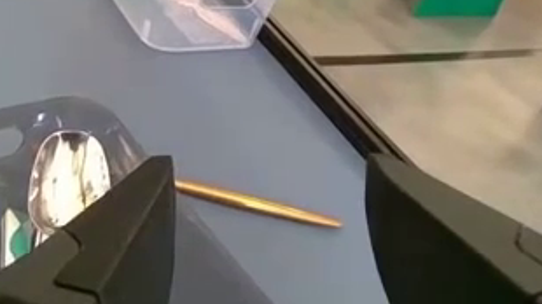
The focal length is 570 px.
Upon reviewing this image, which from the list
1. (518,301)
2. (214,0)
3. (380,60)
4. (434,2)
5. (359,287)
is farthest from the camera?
(434,2)

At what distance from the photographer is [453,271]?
0.079 meters

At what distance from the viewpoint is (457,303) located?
79 mm

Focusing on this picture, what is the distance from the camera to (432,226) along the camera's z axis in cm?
8.3

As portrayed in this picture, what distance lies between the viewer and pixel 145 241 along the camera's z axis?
0.078 metres

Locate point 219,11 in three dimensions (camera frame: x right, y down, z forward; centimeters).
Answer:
(-4.8, -13.0, 51.2)

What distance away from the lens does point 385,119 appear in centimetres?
237.8

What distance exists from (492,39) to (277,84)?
3346 mm

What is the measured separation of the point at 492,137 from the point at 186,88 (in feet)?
7.684

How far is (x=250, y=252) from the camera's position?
0.366 metres

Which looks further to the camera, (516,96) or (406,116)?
(516,96)

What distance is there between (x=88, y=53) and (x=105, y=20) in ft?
0.204

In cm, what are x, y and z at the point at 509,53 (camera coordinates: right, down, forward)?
(139.7, -59.1, 345.1)

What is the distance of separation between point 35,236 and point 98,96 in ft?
0.549

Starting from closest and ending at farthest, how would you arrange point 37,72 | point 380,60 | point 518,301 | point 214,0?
point 518,301 → point 37,72 → point 214,0 → point 380,60

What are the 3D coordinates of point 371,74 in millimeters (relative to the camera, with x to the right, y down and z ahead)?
(455, -362, 2639)

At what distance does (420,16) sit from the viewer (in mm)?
3427

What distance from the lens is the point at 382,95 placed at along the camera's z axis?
252.5 centimetres

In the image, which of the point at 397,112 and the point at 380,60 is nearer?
the point at 397,112

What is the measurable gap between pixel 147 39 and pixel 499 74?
2984 millimetres

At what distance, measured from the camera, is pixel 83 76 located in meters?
0.438

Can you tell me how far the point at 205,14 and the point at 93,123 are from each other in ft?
0.803
